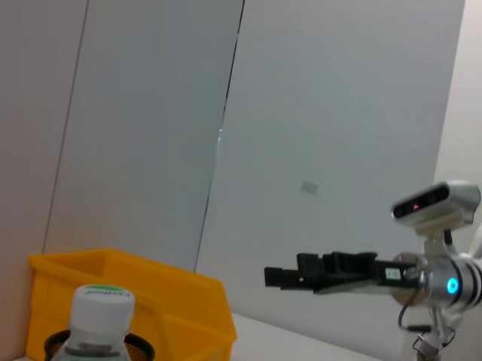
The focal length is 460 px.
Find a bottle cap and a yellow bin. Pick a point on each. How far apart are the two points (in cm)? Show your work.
Bottle cap: pixel (102, 308), depth ≈ 23.0 cm
Yellow bin: pixel (181, 313), depth ≈ 59.2 cm
Gap in the image plane ≈ 10.6 cm
Depth gap = 59.2 - 23.0 = 36.2 cm
Straight-line distance = √(gap in the image plane² + depth gap²) = √(10.6² + 36.2²) = 37.7 cm
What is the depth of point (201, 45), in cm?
79.8
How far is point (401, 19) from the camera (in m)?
0.80
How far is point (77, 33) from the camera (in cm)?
53.8
